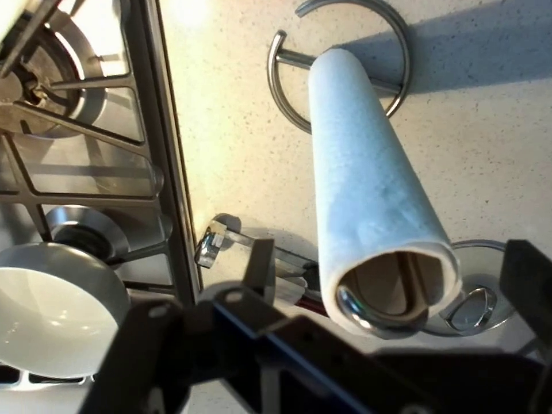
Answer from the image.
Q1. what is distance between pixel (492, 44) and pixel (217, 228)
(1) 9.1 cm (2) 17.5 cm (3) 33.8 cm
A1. (3) 33.8 cm

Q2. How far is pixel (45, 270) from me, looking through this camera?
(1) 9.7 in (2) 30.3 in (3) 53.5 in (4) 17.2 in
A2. (4) 17.2 in

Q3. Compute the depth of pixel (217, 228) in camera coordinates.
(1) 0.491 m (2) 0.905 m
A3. (1) 0.491 m

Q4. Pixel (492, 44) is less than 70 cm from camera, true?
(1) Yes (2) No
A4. (1) Yes

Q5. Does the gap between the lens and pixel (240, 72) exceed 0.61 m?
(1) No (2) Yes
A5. (1) No

